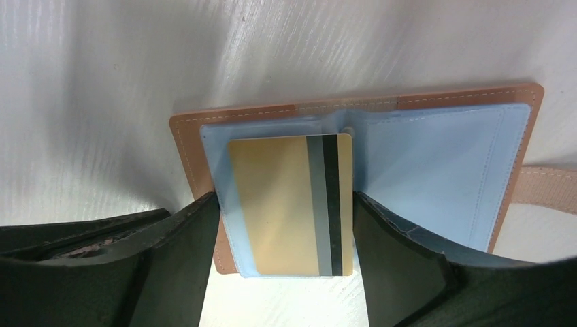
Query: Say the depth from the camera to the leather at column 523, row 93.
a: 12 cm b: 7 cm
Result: a
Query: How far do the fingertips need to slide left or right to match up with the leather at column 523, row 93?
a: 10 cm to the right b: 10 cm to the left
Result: a
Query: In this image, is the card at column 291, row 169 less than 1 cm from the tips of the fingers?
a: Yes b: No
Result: b
